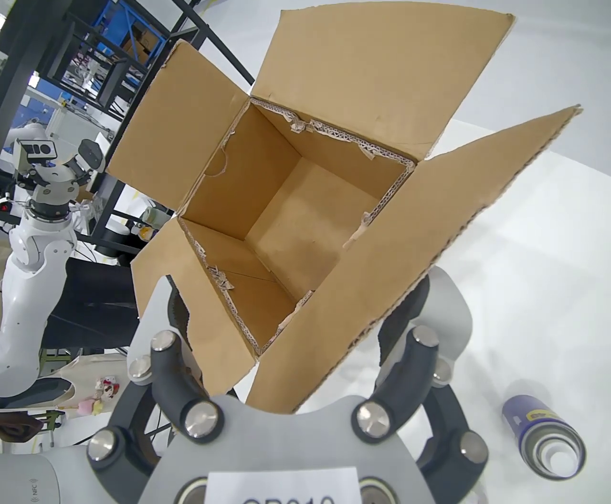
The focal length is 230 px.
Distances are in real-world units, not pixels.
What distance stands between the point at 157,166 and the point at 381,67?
356 mm

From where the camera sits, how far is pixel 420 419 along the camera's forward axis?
0.274m

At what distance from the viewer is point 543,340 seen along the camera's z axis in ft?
0.732

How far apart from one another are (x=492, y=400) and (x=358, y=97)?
1.156 ft

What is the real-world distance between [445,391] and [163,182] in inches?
17.78

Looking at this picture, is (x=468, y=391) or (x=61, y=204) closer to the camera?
(x=468, y=391)

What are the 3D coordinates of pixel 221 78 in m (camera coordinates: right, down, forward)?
(-0.112, -0.275, 0.349)

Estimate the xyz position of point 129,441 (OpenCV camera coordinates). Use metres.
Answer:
(-0.048, 0.055, 0.067)

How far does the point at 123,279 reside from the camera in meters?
0.847

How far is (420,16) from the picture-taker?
0.185 metres

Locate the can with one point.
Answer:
[544,436]

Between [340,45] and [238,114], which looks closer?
[340,45]

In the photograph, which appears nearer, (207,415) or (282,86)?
(207,415)

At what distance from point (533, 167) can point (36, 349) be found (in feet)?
3.179

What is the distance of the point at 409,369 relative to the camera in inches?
2.72

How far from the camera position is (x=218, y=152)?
0.398m

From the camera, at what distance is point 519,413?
195mm

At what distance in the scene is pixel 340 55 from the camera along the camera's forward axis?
24.0cm
